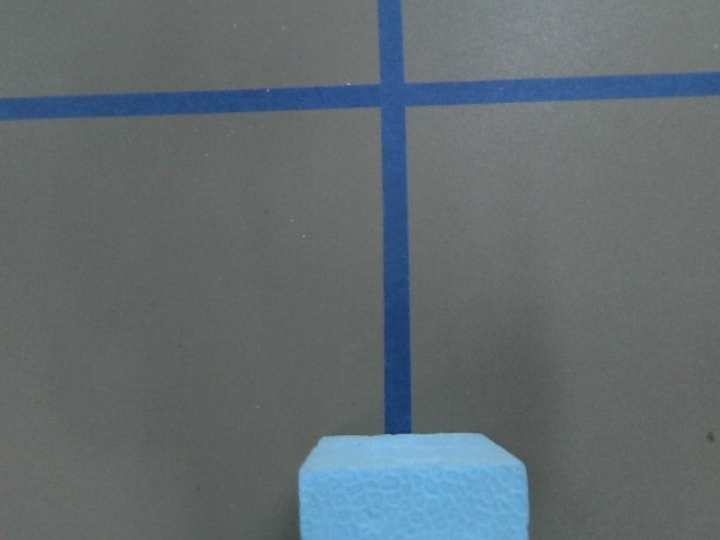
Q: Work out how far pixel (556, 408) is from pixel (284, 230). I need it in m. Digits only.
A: 0.124
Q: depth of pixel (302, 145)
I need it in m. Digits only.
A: 0.215
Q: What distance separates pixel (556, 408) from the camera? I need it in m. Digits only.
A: 0.196
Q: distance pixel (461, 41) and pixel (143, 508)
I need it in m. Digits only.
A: 0.223
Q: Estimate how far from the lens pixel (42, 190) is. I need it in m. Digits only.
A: 0.218
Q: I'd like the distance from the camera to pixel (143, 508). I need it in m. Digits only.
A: 0.198
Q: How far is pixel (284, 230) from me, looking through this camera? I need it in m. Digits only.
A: 0.210
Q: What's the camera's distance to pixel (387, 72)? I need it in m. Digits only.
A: 0.217
